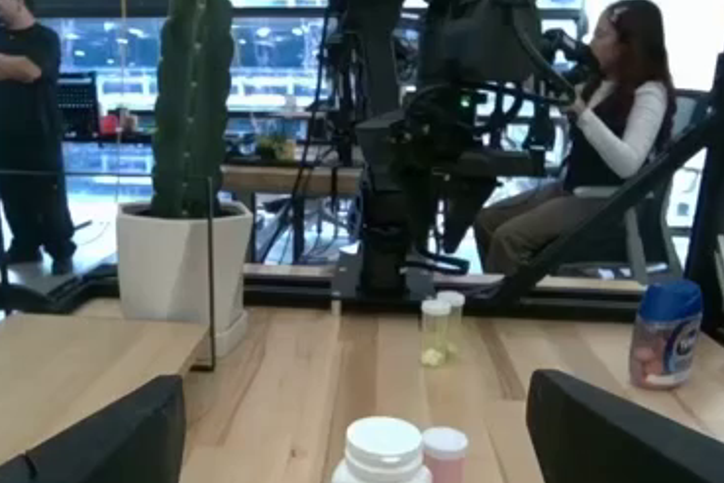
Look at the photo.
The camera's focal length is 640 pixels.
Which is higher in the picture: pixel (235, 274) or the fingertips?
pixel (235, 274)

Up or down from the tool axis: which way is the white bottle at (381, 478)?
down

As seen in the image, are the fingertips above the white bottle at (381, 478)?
yes

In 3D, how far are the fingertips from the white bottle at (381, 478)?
~0.217m

